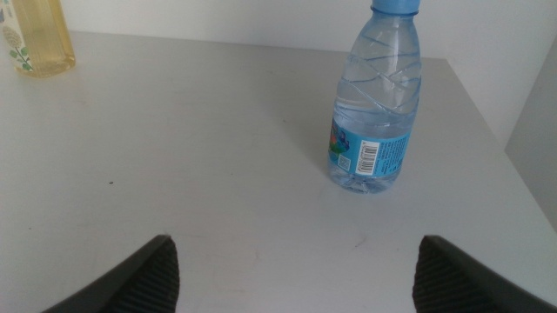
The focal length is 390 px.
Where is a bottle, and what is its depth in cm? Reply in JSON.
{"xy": [378, 88], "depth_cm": 28.0}
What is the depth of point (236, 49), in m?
0.616
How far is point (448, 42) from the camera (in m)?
0.576
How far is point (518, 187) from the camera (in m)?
0.359
